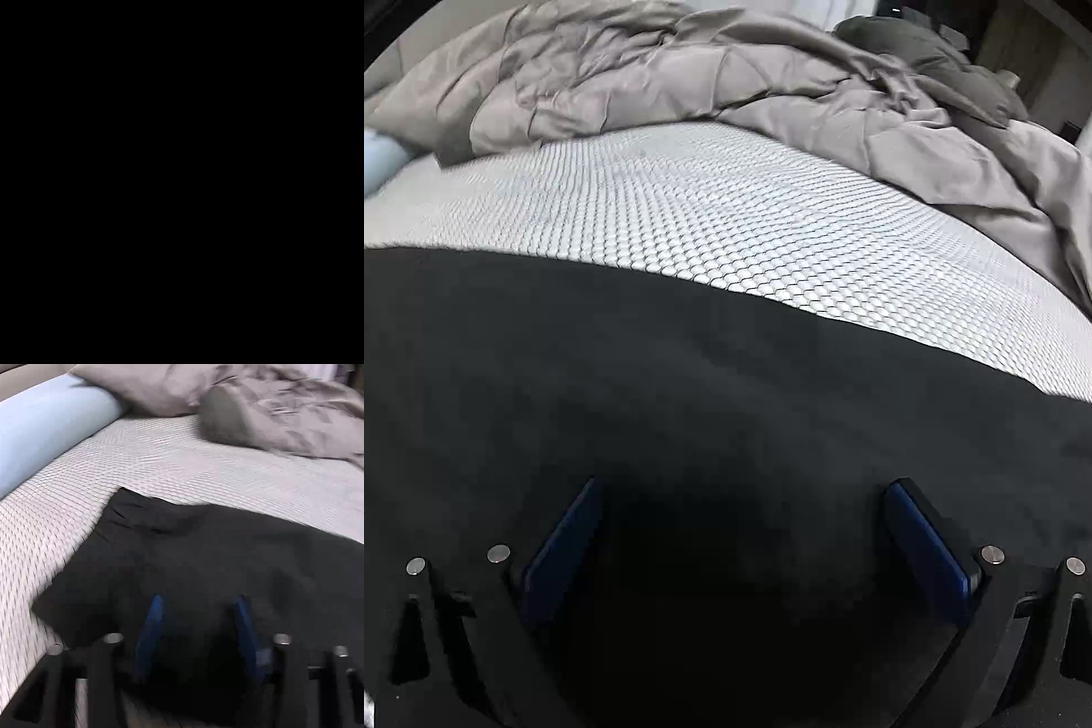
Q1. Would you say the point at (x=294, y=401) is behind the point at (x=258, y=661), depth-wise, from the camera's view? (yes/no)
A1. yes

Q2. What is the depth value of the point at (x=59, y=695), in centimetres?
A2. Relative to the camera, the point at (x=59, y=695) sits at a depth of 4.8 cm.

Q3. Say how far the point at (x=258, y=661) is from the point at (x=59, y=695). Report lengths in centimetres.
A3. As the crow flies, the point at (x=258, y=661) to the point at (x=59, y=695) is 7.6 cm.

Q4. Which lies at the greater depth: the point at (x=297, y=665) or the point at (x=315, y=417)?
A4. Between the point at (x=297, y=665) and the point at (x=315, y=417), the more distant from the lens is the point at (x=315, y=417).

Q5. Find the distance between the point at (x=315, y=417) and the point at (x=294, y=401). Report lengths in centimetres.
A5. The direct distance between the point at (x=315, y=417) and the point at (x=294, y=401) works out to 8.9 cm.

Q6. Along the viewing direction, how far away is the point at (x=66, y=658), in centimetres?
A6. The image puts the point at (x=66, y=658) at a depth of 6.6 cm.

